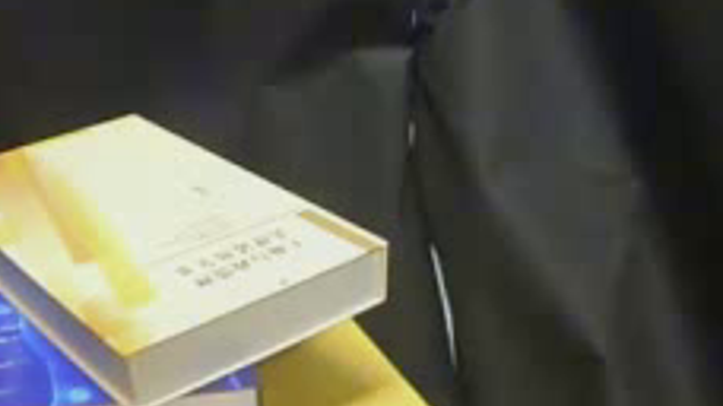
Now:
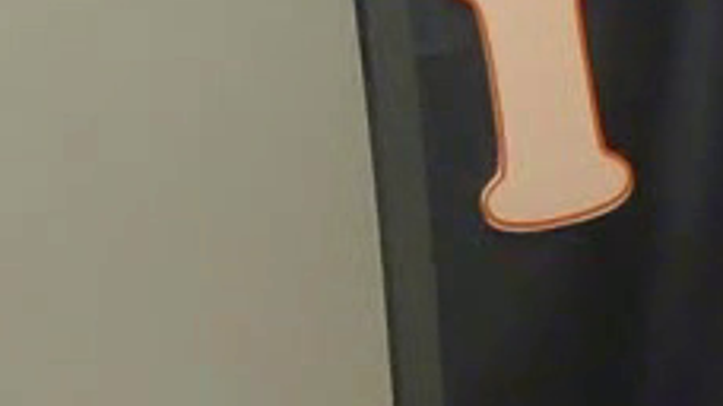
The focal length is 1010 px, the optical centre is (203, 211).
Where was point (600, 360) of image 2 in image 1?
out of view
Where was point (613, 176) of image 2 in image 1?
out of view
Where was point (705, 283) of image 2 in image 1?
out of view
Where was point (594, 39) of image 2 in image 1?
out of view
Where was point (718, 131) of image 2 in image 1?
out of view
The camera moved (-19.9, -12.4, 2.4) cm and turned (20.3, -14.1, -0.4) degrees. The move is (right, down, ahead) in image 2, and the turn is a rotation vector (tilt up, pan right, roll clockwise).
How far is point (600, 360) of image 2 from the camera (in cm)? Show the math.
In image 1: out of view, so can't triangulate
Estimated depth ~ 91.9 cm
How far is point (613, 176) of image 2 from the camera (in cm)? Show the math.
In image 1: out of view, so can't triangulate
Estimated depth ~ 91.3 cm
